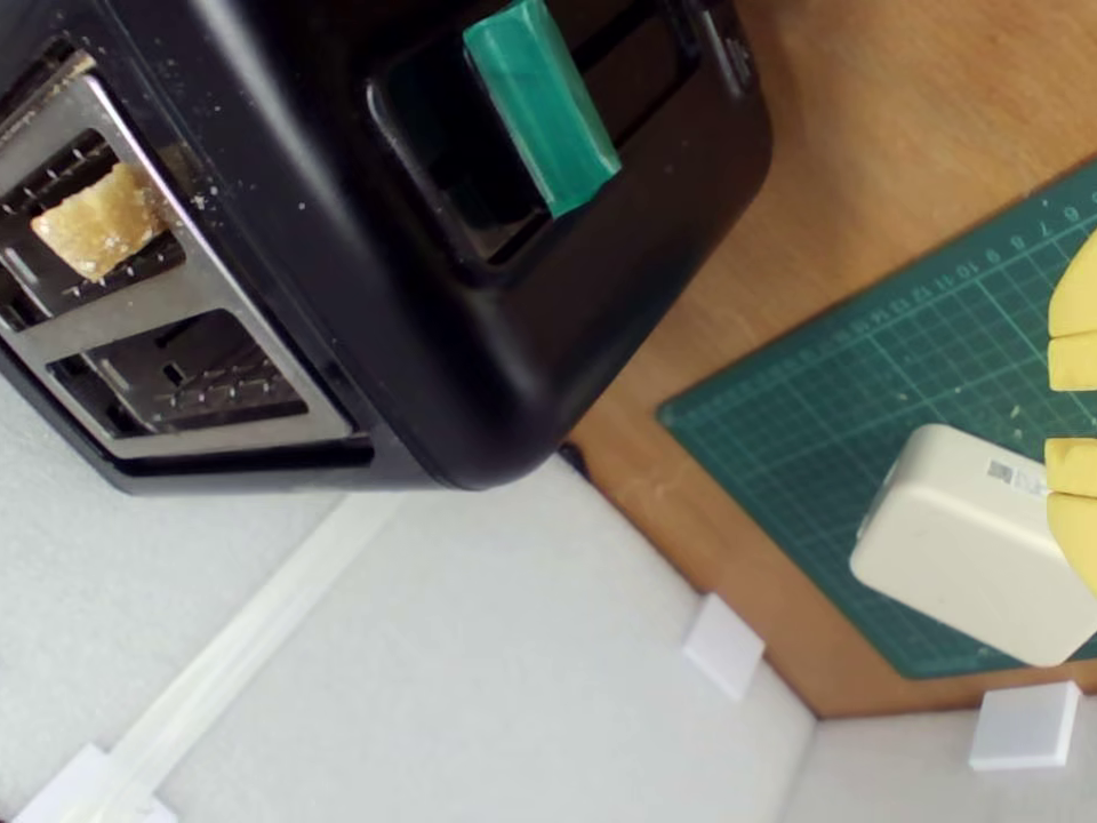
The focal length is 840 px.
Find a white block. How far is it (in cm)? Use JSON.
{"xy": [1026, 716], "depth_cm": 67.6}
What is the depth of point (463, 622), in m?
0.698
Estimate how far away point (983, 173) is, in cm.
45.2
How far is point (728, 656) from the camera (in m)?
0.821
